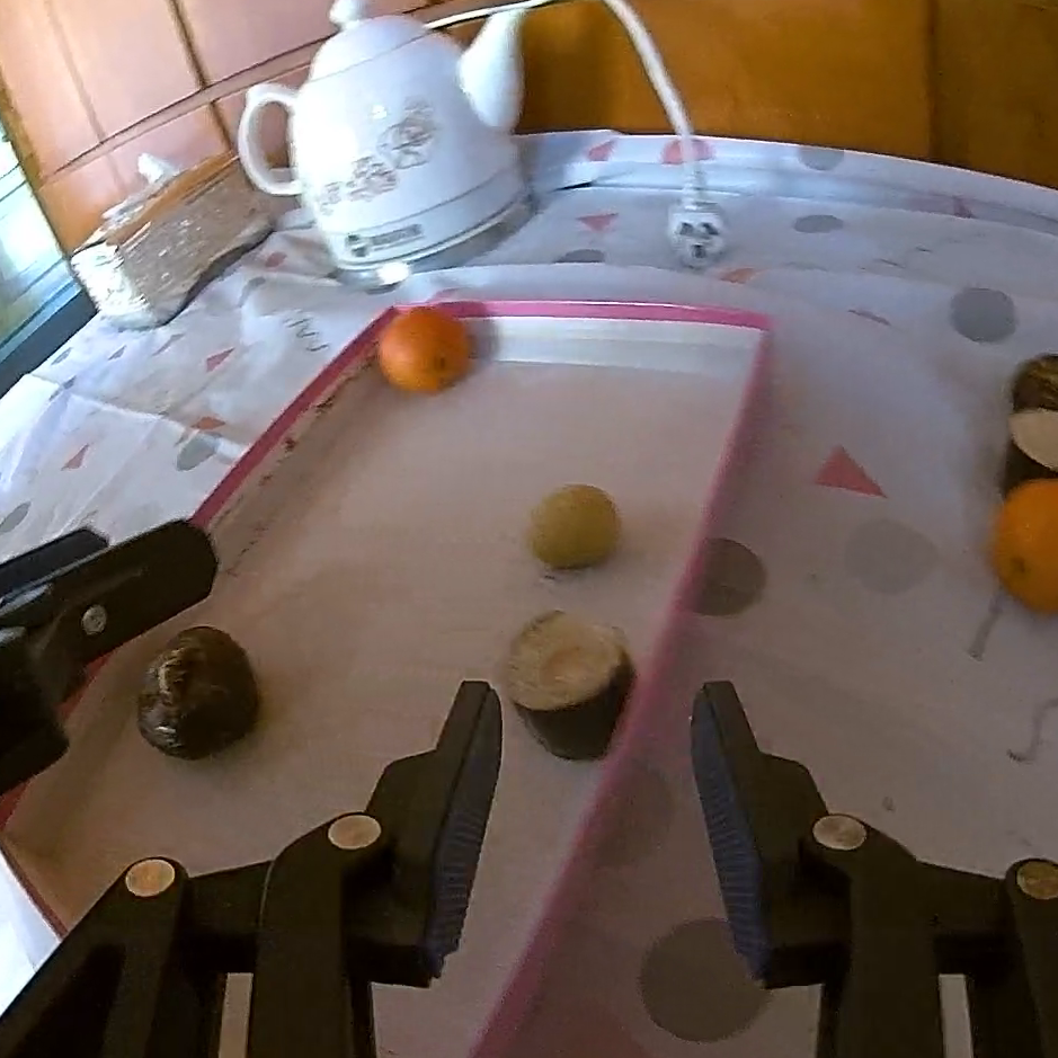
gripper aperture needed for the small yellow fruit @ (575, 529)?
A: 0.6 inches
B: 2.1 inches
C: 0.3 inches
D: 1.1 inches
D
Quick check: how far is the pink-rimmed tray @ (374, 580) from the white kettle @ (406, 168)?
A: 20.5 inches
B: 10.7 inches
B
Can you tell how far the pink-rimmed tray is from the camera?
A: 9.3 inches
B: 4.5 inches
A
Which one is more in the foreground, the white kettle or the small yellow fruit @ (575, 529)?
A: the white kettle
B: the small yellow fruit
B
